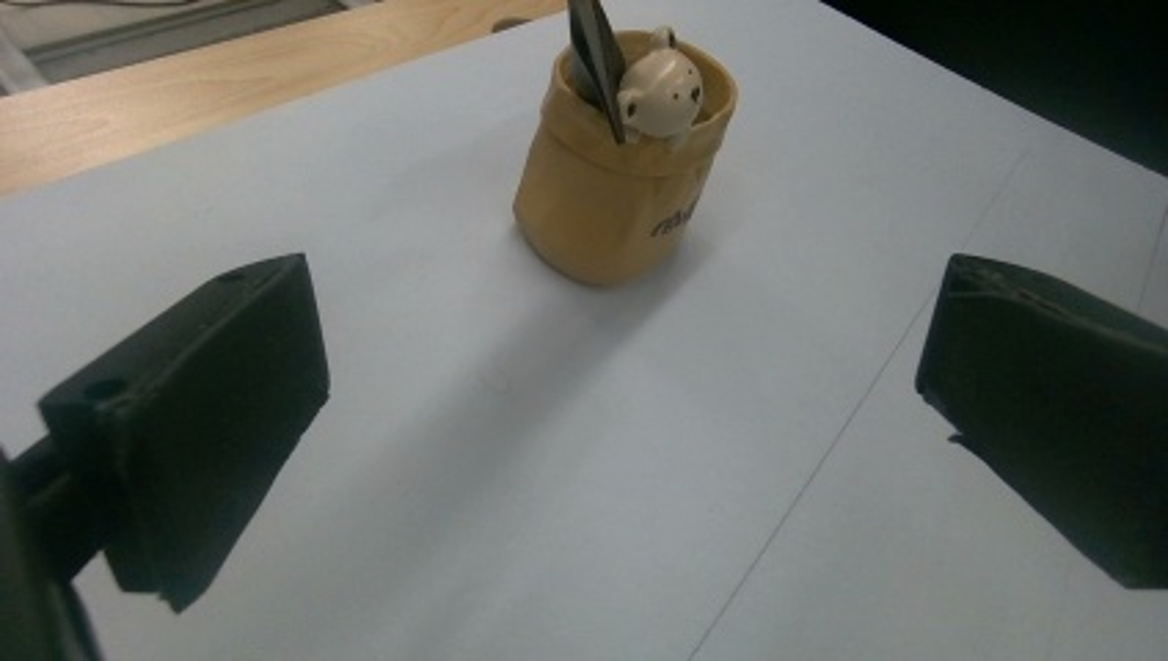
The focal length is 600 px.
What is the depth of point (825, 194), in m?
0.340
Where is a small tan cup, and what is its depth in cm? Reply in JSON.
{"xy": [607, 199], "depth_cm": 22.7}
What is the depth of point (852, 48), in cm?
46.3
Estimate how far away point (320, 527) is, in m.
0.182
